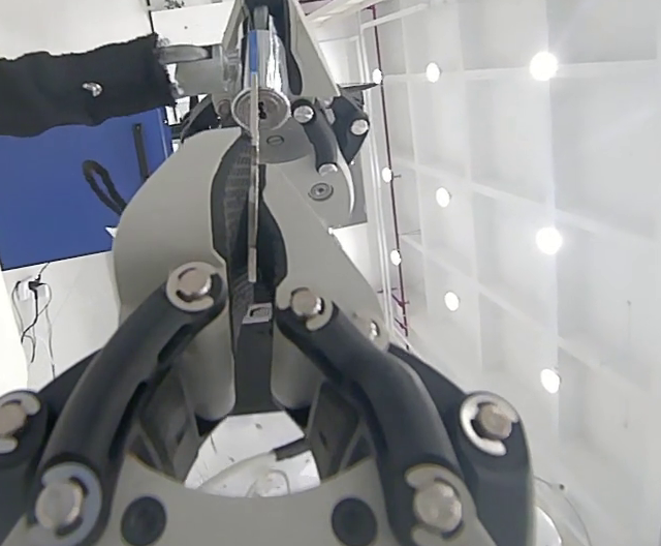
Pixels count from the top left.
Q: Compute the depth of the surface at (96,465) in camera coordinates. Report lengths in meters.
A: 0.064 m
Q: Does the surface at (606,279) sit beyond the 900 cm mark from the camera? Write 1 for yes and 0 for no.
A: 0
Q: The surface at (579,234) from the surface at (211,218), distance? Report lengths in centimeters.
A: 429.8 cm
